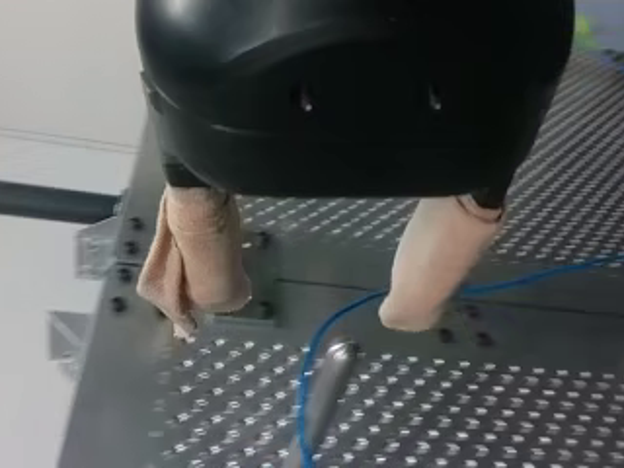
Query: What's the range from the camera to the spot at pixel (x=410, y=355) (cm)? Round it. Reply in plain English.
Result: Seen from the camera, the spot at pixel (x=410, y=355) lies at a depth of 43 centimeters.
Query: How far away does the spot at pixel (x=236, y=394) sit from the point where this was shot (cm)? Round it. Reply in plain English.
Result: The spot at pixel (x=236, y=394) appears at a camera distance of 37 centimeters.
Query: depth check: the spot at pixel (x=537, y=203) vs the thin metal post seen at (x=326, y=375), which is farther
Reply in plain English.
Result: Comparing how far the spot at pixel (x=537, y=203) and the thin metal post seen at (x=326, y=375) are from the camera, the farther is the spot at pixel (x=537, y=203).
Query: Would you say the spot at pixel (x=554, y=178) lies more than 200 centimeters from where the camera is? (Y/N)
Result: N.
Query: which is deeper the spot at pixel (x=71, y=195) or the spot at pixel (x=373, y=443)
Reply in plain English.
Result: When the spot at pixel (x=71, y=195) and the spot at pixel (x=373, y=443) are compared by camera distance, the farther is the spot at pixel (x=71, y=195).
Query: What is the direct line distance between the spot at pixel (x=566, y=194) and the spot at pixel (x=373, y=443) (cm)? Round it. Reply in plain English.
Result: The spot at pixel (x=566, y=194) and the spot at pixel (x=373, y=443) are 43 centimeters apart.
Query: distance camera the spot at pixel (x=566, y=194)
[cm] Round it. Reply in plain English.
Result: The estimated depth of the spot at pixel (x=566, y=194) from the camera is 68 centimeters.
